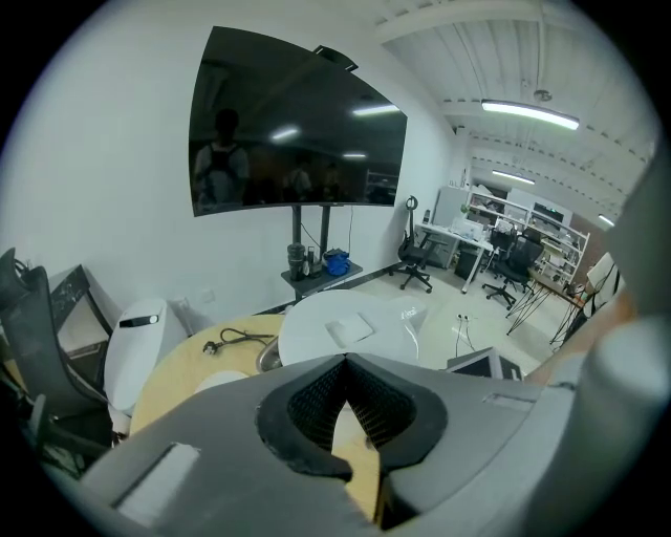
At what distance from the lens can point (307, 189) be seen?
0.645m

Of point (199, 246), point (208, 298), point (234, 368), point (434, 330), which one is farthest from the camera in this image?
point (434, 330)

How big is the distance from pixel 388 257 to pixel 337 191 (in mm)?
1629

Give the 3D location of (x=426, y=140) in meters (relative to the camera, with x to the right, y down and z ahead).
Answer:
(1.166, -1.734, 1.598)

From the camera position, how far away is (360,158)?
75.1 centimetres

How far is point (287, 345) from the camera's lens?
11.2 centimetres

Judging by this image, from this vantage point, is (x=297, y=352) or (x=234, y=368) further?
(x=234, y=368)

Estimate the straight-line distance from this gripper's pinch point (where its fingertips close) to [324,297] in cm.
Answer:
6.2

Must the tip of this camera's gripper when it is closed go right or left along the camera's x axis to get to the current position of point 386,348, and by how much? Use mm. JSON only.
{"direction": "right", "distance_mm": 31}

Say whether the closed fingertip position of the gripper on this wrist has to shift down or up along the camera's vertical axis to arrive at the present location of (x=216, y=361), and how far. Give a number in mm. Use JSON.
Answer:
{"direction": "down", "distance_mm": 158}

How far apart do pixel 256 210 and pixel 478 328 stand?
8.231 feet

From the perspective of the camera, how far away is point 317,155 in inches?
23.46

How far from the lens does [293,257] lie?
736mm

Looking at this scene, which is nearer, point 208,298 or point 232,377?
point 232,377

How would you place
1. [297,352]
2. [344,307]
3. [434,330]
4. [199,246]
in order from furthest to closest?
[434,330] → [199,246] → [344,307] → [297,352]

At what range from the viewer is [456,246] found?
240.2 centimetres

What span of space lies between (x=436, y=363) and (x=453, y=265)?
96.58 inches

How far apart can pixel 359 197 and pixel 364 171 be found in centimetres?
15.5

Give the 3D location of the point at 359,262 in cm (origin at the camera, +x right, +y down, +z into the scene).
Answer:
(23.7, -7.9, 182.6)

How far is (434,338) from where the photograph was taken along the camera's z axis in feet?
4.502

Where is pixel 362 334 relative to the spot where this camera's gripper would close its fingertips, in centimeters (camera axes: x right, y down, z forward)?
(1.2, 0.1, 1.6)

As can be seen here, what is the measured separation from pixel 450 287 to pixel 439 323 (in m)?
0.941

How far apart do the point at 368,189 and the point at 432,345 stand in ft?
4.826

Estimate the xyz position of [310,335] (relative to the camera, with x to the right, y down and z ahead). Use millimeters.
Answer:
(-23, 53, 121)

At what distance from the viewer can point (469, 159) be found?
2594 millimetres

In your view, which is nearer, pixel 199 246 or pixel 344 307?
pixel 344 307

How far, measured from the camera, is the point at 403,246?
2.132 meters
